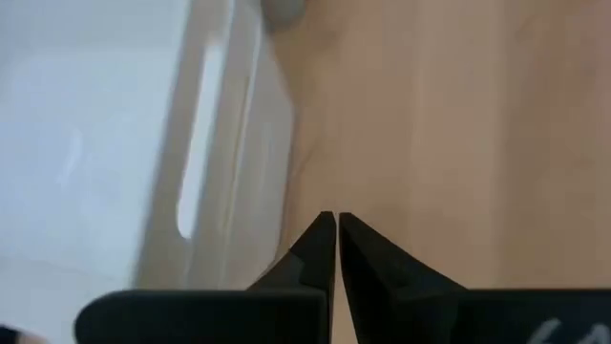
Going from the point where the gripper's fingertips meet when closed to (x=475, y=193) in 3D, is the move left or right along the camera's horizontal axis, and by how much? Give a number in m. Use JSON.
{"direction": "right", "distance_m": 0.078}

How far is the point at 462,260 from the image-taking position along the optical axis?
159 millimetres

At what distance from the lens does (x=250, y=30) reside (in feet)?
0.373

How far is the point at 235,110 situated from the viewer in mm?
110

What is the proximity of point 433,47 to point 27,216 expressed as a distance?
0.844 ft

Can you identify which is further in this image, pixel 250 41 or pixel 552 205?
pixel 552 205

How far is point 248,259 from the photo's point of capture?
0.143 m

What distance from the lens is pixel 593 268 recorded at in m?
0.146

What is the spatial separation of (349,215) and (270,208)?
0.071m

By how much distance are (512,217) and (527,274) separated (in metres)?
0.029

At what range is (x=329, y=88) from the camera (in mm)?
188

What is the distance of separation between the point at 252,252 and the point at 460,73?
148 mm

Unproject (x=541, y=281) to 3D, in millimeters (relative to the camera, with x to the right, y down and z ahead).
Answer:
(114, 52, 150)

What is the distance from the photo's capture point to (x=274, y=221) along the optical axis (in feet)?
0.572

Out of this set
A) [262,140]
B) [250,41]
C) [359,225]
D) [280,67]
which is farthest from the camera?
[280,67]

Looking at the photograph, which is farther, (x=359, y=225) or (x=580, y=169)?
(x=580, y=169)

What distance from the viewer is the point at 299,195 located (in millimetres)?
182

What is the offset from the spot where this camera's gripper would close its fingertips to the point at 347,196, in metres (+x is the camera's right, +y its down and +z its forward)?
(0.012, -0.007, 0.067)

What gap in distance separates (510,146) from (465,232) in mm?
51

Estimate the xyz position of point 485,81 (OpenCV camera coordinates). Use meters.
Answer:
(0.097, -0.051, 0.168)

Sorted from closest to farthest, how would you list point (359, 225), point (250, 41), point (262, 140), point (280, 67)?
1. point (359, 225)
2. point (250, 41)
3. point (262, 140)
4. point (280, 67)

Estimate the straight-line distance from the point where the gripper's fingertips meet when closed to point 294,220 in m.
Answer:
0.074

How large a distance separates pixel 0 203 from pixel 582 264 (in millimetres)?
319

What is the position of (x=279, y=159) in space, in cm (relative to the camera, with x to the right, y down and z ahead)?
(-1.6, -0.9, 16.9)

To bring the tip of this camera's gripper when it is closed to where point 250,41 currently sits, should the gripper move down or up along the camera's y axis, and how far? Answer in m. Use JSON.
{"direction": "up", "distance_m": 0.069}

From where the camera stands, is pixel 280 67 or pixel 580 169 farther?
pixel 280 67

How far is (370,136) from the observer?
7.01 inches
